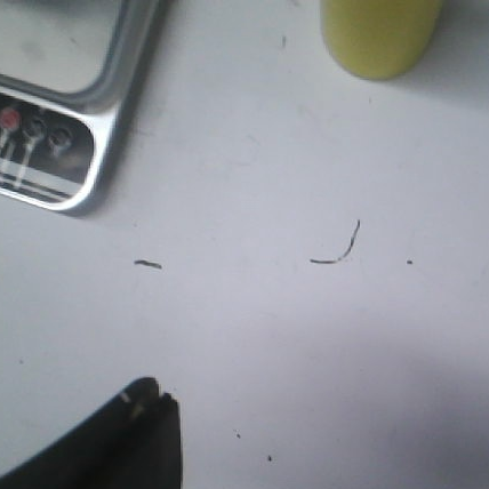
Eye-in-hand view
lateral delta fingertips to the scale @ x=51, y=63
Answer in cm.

left by 15 centimetres

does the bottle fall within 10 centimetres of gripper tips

no

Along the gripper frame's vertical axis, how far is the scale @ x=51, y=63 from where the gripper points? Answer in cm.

up by 6 centimetres

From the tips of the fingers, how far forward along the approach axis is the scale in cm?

approx. 21 centimetres

